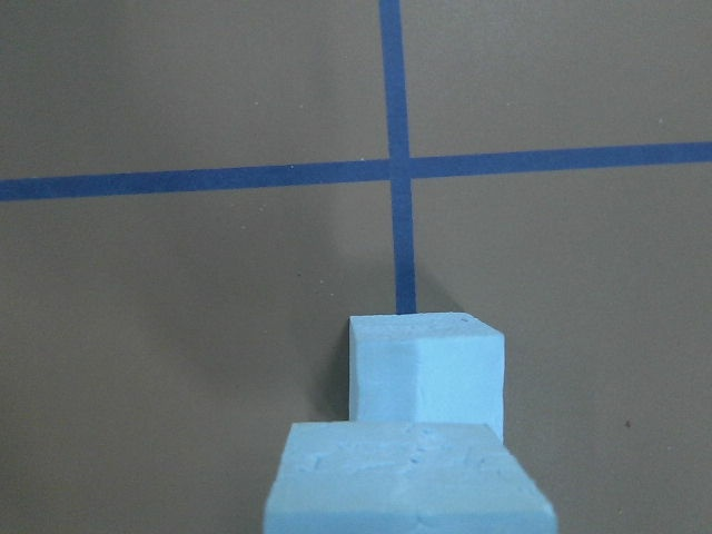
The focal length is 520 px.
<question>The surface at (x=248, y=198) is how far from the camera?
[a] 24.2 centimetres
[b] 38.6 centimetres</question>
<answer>a</answer>
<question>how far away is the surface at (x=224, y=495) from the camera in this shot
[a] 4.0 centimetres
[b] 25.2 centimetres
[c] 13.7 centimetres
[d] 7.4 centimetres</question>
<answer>b</answer>
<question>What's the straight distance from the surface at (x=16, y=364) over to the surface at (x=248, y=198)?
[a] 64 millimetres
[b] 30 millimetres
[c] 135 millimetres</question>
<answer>c</answer>
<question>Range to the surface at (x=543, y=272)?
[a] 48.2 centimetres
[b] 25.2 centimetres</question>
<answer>b</answer>
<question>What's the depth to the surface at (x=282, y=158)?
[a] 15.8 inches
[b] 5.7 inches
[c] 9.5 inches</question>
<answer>c</answer>
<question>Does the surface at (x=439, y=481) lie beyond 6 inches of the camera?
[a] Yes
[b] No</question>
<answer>b</answer>
